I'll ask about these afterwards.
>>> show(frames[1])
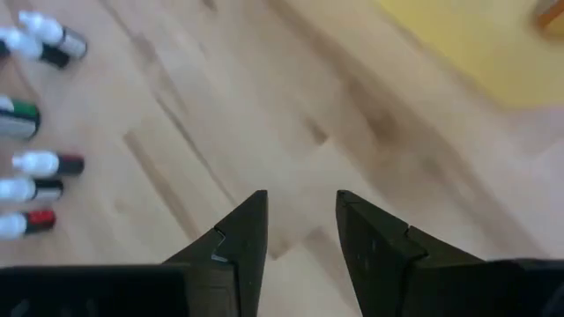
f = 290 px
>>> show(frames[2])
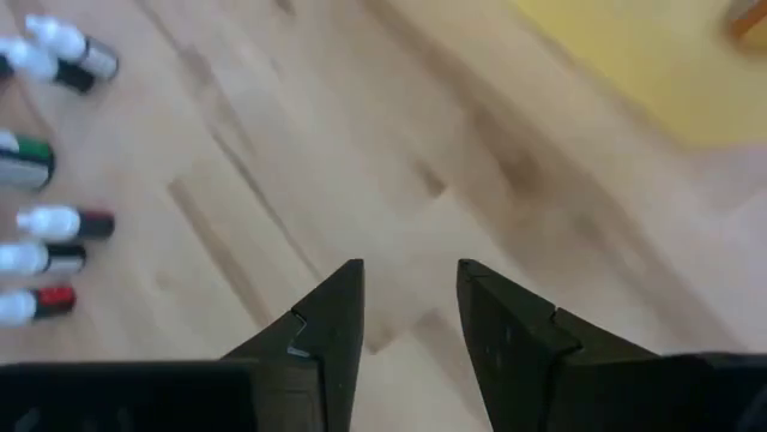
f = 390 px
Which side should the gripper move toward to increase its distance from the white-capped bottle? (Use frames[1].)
right
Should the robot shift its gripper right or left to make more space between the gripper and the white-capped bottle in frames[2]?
right
